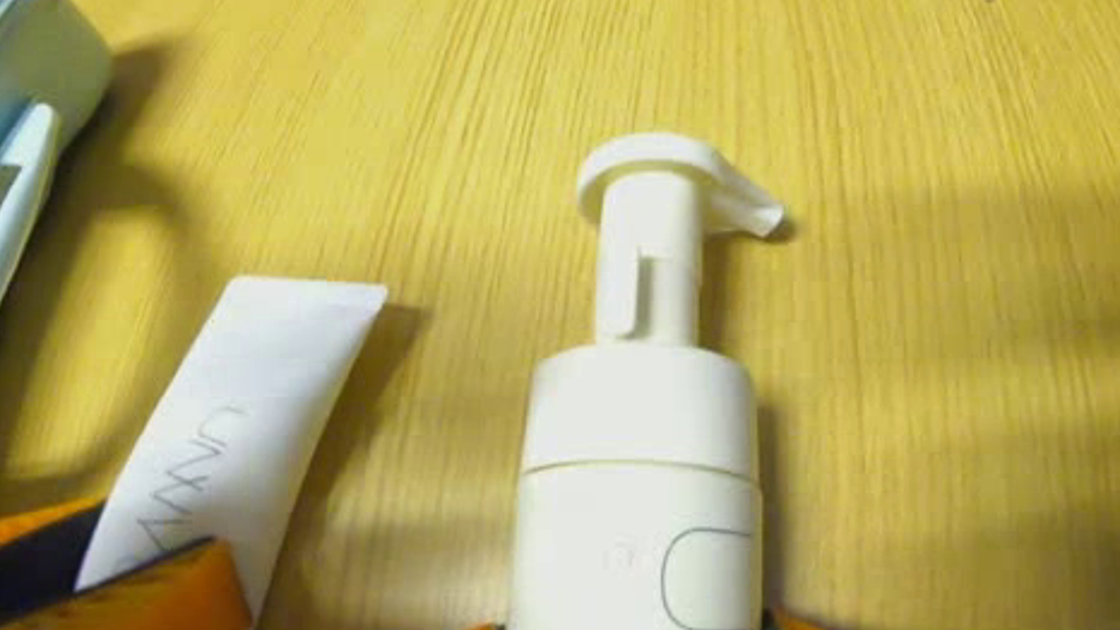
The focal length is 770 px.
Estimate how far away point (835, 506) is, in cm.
15.7
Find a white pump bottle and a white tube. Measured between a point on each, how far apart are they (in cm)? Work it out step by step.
White pump bottle: pixel (640, 501), depth ≈ 12.5 cm
White tube: pixel (212, 472), depth ≈ 15.2 cm
Difference across the image ≈ 9.6 cm
Depth difference = 15.2 − 12.5 = 2.7 cm
Total distance = √(difference across the image² + depth difference²) = √(9.6² + 2.7²) = 10.0 cm
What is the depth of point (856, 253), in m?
0.183
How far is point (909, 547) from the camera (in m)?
0.150
